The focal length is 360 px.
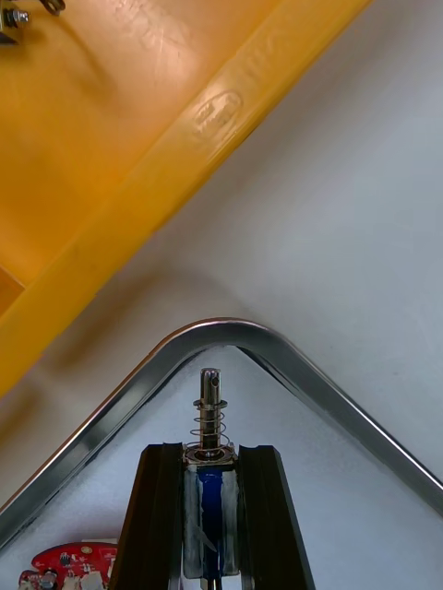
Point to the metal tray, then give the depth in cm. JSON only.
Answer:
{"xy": [222, 330], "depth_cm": 15.2}

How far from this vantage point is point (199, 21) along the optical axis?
14.7 cm

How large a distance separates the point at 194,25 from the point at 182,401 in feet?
0.562

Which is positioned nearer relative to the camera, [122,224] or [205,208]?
[122,224]

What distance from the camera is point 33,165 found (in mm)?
160

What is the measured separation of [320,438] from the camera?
192 millimetres

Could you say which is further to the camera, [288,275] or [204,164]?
[288,275]

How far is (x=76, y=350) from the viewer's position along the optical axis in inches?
7.16

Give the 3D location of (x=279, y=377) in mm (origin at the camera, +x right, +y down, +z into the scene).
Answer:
(34, 46, 183)

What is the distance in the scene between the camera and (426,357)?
18.6cm

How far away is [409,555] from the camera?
0.208 metres

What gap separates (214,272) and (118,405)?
0.244 ft

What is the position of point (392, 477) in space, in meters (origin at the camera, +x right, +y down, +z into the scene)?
(0.098, 0.105, 0.196)

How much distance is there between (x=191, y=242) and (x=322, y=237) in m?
0.062

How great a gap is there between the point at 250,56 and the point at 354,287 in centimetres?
12.0

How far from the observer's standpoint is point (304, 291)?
0.177 m

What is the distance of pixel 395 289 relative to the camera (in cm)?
17.8
